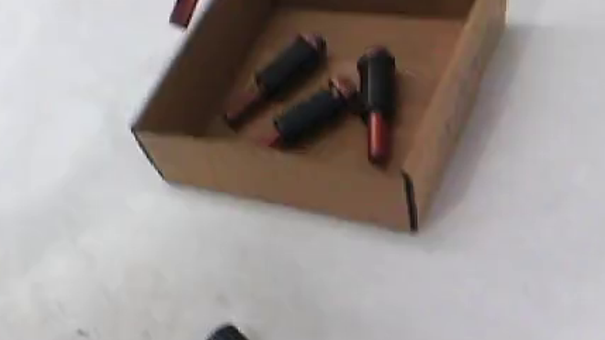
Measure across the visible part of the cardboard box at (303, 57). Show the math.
Physical span ≈ 15.8 cm
Edges: (190, 34), (474, 94)
Apparent span = √((474 - 190)² + (94 - 34)²) = 290 px
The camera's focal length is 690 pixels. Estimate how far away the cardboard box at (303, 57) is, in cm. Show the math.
Distance from the camera = focal length × physical span / apparent span = 690 × 15.8 / 290 = 37.6 cm
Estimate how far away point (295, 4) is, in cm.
45.3
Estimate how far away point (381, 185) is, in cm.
31.0
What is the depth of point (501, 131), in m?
0.350
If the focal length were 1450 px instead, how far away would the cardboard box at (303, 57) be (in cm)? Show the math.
Distance from the camera = focal length × physical span / apparent span = 1450 × 15.8 / 290 = 79.0 cm
